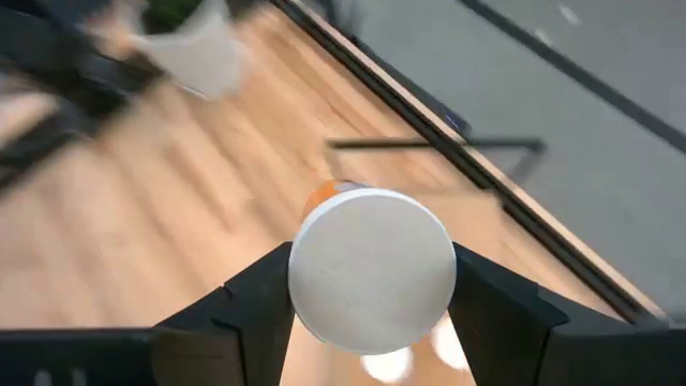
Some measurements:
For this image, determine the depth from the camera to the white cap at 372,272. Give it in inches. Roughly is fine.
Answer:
4 in
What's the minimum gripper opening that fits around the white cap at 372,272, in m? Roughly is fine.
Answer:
0.04 m
